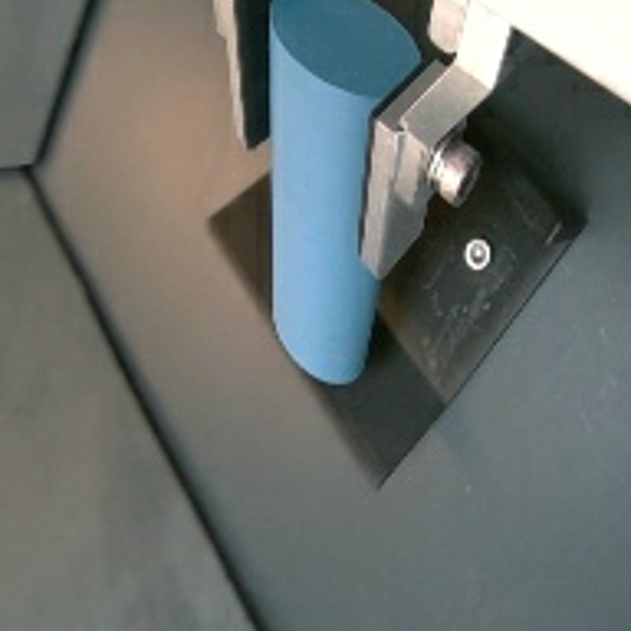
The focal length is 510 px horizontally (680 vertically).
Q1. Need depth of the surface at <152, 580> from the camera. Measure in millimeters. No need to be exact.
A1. 292

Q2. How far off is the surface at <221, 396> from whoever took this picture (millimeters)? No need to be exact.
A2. 298

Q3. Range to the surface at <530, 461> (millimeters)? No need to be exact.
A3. 212

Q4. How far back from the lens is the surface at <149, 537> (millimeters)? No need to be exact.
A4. 299

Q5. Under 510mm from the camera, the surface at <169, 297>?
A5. yep

